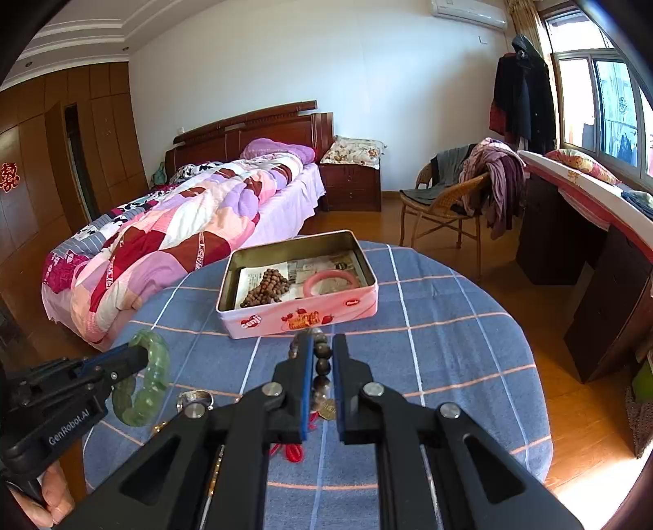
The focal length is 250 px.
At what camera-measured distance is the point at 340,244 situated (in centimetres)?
41.2

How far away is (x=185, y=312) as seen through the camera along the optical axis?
0.35 metres

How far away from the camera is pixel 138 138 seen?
2.47 metres

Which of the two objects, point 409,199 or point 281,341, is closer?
point 281,341

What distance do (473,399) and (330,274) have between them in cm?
26.2

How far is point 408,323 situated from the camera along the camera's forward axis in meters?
0.29

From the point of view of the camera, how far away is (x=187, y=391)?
8.76 inches

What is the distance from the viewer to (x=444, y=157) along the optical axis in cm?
124.8

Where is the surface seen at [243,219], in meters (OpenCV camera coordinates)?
(-0.293, -0.229, 0.921)

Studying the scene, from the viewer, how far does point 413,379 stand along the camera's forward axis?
22.6cm

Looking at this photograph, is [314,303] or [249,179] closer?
[314,303]

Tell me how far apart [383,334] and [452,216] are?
3.351 ft

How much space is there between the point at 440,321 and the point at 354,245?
17.5cm

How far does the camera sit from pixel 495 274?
1243 millimetres

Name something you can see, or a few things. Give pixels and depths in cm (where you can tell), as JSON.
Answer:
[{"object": "red cord", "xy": [292, 451]}, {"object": "dark bead bracelet", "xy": [320, 363]}, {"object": "pink tin", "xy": [302, 318], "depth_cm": 29.6}]

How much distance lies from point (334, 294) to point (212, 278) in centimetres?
24.4

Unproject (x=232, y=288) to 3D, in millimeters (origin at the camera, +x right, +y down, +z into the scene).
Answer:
(-127, 15, 352)

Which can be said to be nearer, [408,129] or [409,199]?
[409,199]
